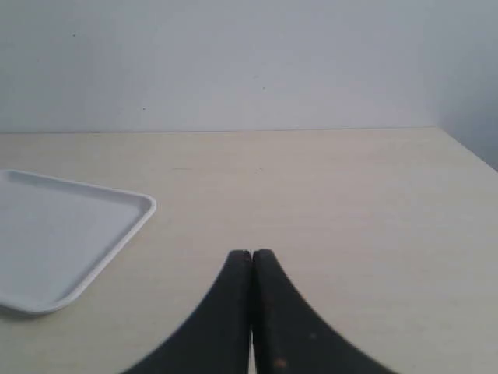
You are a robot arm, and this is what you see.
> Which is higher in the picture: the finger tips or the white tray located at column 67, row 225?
In the picture, the white tray located at column 67, row 225 appears higher than the finger tips.
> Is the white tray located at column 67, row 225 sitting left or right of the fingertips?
The white tray located at column 67, row 225? left.
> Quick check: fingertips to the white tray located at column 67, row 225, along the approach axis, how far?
The white tray located at column 67, row 225: 11.7 inches.
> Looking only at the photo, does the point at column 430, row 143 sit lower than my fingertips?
No.
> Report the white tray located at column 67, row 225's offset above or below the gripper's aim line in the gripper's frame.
Move the gripper 5.5 inches down.
